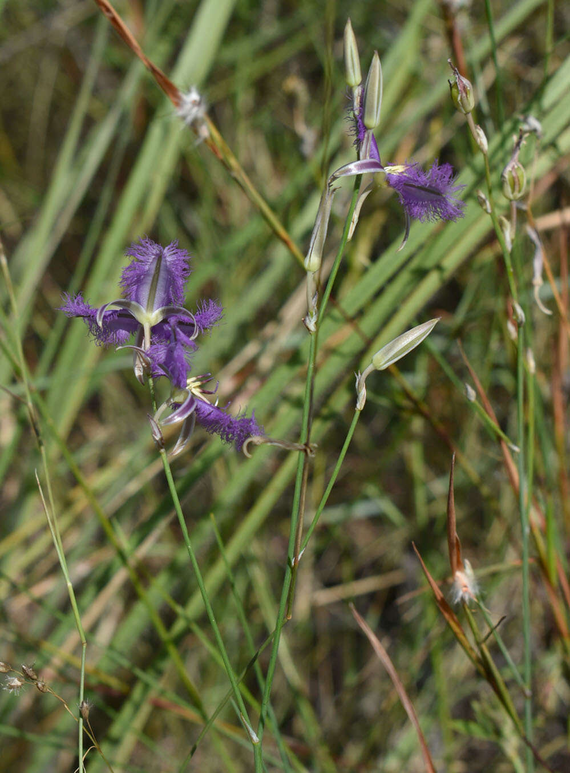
The physical width of the dry reddish stalk near x=452, y=526 comes out to 0.002 meters.
Straight-line distance, the slender green stem near x=300, y=486 to the elongated bud near x=393, y=355: 0.028 meters.
Based on the photo, the length of the unopened flower bud near x=319, y=232 is estimated at 0.014 meters.
The elongated bud near x=393, y=355 measures 0.003 meters across.
